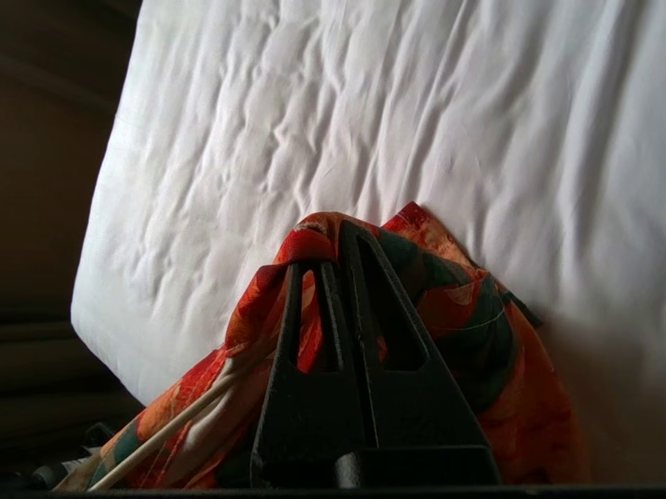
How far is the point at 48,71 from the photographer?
4.195ft

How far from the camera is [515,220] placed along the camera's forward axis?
0.351m

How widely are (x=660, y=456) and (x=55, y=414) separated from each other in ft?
5.774

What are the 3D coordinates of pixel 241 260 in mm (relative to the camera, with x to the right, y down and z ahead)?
(-109, 13, 519)

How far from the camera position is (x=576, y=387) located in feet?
1.045

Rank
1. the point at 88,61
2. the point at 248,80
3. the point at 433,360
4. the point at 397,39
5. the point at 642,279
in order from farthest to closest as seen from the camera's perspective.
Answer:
the point at 88,61, the point at 248,80, the point at 397,39, the point at 642,279, the point at 433,360

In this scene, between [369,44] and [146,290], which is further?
[146,290]

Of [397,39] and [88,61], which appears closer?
[397,39]

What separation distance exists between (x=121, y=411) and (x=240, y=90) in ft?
5.180

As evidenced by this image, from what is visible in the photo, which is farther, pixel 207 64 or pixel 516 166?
pixel 207 64

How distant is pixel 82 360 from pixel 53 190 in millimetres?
606

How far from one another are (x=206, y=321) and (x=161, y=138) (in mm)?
283

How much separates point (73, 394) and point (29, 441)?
0.195 m

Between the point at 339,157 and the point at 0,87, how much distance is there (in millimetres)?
1280

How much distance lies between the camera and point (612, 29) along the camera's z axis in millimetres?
328

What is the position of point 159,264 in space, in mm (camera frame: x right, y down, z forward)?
(-243, 21, 606)

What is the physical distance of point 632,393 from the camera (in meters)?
0.301

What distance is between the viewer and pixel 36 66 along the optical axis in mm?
1252

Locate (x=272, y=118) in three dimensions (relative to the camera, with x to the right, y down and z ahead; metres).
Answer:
(-0.071, -0.152, 0.518)

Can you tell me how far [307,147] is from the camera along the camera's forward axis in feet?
1.594

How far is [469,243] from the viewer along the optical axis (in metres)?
0.369

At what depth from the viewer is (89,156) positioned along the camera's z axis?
1.452 metres

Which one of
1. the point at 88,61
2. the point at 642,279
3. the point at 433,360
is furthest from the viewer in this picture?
the point at 88,61
